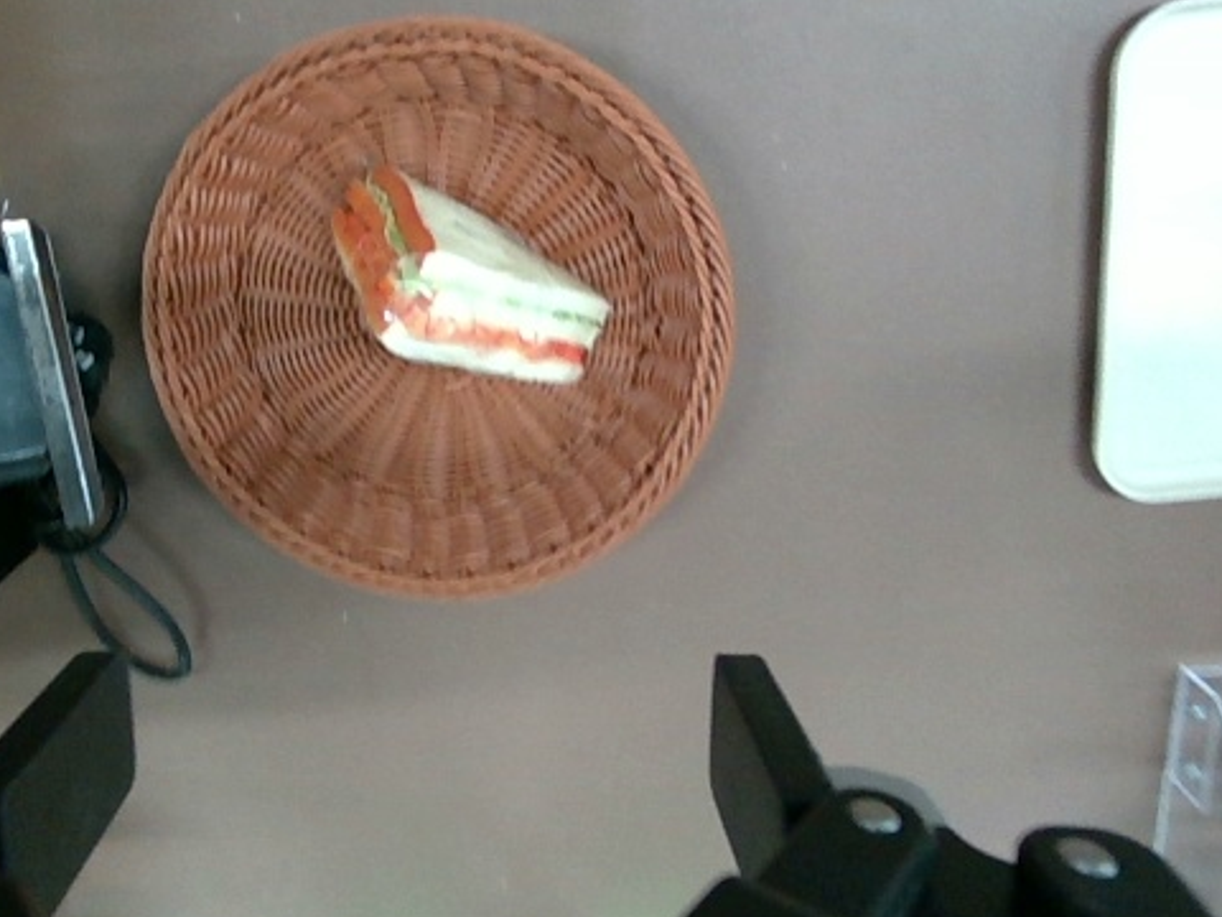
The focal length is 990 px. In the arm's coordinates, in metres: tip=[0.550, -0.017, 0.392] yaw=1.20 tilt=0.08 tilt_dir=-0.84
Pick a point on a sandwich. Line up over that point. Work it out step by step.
Sandwich: at (454, 294)
Spot straight below the gripper: (496, 317)
Offset right in the picture ~ -0.017 m
Offset up in the picture ~ 0.015 m
Picture right, in the arm's axes = (cos(yaw), sin(yaw)) = (cos(1.20), sin(1.20)) = (0.362, 0.932)
Picture up, in the arm's axes = (-sin(yaw), cos(yaw)) = (-0.932, 0.362)
Move = offset right * picture right + offset up * picture up = -0.017 * (0.362, 0.932) + 0.015 * (-0.932, 0.362) = (-0.020, -0.010) m
New position = tip + move = (0.550, -0.017) + (-0.020, -0.010) = (0.530, -0.027) m
Distance to move = sqrt((-0.020)**2 + (-0.010)**2) = 0.022 m
Lined up before the move (within 0.02 m)? 0.022 >= 0.02, so no
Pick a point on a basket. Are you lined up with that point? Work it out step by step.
Basket: at (403, 477)
Spot straight below the gripper: (496, 317)
Offset right in the picture ~ -0.058 m
Offset up in the picture ~ -0.110 m
Picture right, in the arm's axes = (cos(yaw), sin(yaw)) = (cos(1.20), sin(1.20)) = (0.362, 0.932)
Picture up, in the arm's axes = (-sin(yaw), cos(yaw)) = (-0.932, 0.362)
Move = offset right * picture right + offset up * picture up = -0.058 * (0.362, 0.932) + (-0.110) * (-0.932, 0.362) = (0.082, -0.094) m
New position = tip + move = (0.550, -0.017) + (0.082, -0.094) = (0.632, -0.111) m
Distance to move = sqrt(0.082**2 + (-0.094)**2) = 0.125 m
Lined up (within 0.02 m)? 0.125 >= 0.02, so no
